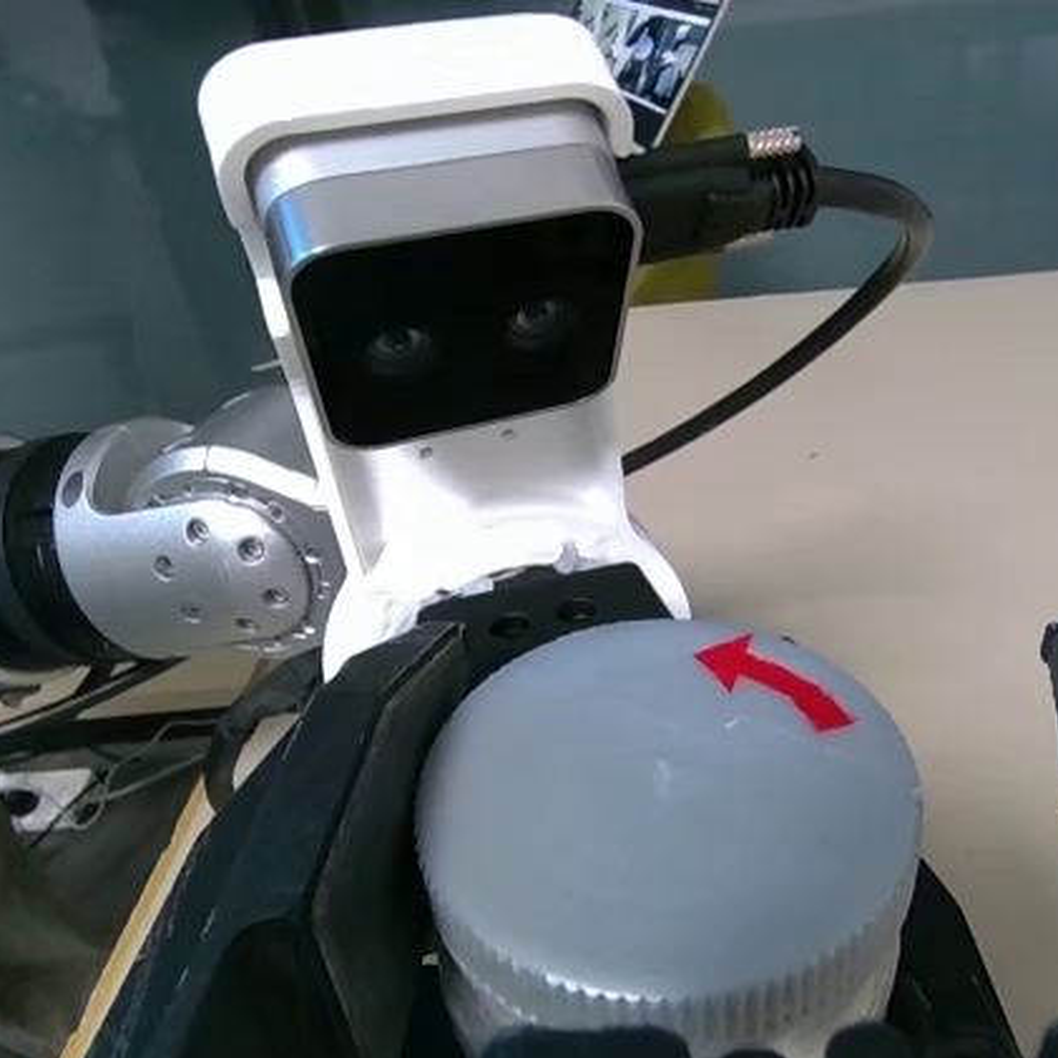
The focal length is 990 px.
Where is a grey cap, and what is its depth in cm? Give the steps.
Position in the image: (674, 805)
Edges: (418, 819), (916, 858)
Span in pixels = sqrt((916 - 418)**2 + (858 - 819)**2) = 500 px
Real span ~ 5.0 cm
Depth = focal length * real span / span in pixels = 990 * 5.0 / 500 = 9.9 cm
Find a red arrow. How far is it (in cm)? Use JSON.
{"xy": [730, 659], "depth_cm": 11.8}
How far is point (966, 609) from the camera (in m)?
0.400
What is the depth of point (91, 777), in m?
1.137
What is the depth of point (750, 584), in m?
0.423
